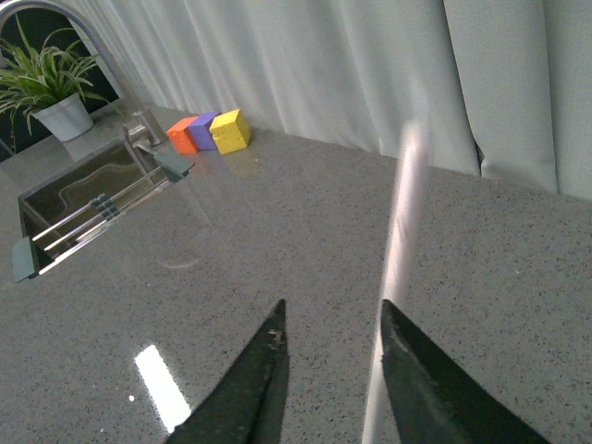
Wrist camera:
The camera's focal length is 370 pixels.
<question>After spinning the image half a turn, is the potted plant on the right-hand side?</question>
<answer>Yes.</answer>
<question>If I exchange the positions of the potted plant and the small yellow block located at (x=231, y=131), which way does the small yellow block located at (x=231, y=131) travel in this photo, left or right?</question>
<answer>Left.</answer>
